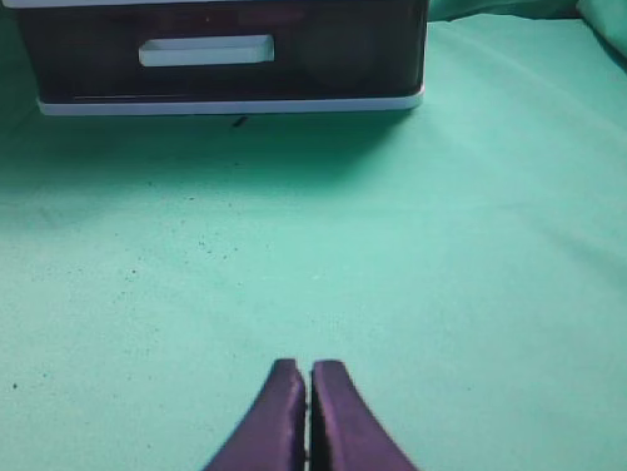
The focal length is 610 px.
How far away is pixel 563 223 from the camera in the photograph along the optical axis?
0.38 meters

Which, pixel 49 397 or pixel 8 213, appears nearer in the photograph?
pixel 49 397

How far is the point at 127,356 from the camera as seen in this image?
31.7 cm

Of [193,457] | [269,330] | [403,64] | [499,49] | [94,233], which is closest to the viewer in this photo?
[193,457]

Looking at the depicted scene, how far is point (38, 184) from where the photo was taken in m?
0.45

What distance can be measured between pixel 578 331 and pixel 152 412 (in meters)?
0.21

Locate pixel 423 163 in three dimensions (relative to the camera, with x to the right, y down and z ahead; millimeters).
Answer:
(80, -53, 447)

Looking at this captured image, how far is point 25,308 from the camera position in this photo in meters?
0.35

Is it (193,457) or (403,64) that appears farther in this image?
(403,64)

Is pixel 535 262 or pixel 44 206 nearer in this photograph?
pixel 535 262

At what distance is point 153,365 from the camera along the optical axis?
0.31 metres

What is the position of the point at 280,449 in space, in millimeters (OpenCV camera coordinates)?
(-4, 29, 84)

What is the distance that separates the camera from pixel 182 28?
0.47 metres

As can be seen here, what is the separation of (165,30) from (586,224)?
33.4 cm

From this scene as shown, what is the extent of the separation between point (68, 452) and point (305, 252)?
0.17m

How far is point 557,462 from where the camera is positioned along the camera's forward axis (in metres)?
0.26

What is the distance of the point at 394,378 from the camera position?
297 millimetres

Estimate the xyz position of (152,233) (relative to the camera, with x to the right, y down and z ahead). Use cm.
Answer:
(-10.4, -0.1, 39.6)

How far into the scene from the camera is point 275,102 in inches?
19.79

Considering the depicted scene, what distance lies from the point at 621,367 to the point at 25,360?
29.4cm

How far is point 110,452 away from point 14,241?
0.18 m

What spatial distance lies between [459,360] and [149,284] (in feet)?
0.59

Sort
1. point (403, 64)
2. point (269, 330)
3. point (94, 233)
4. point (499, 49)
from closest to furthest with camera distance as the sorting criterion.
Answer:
point (269, 330) → point (94, 233) → point (403, 64) → point (499, 49)
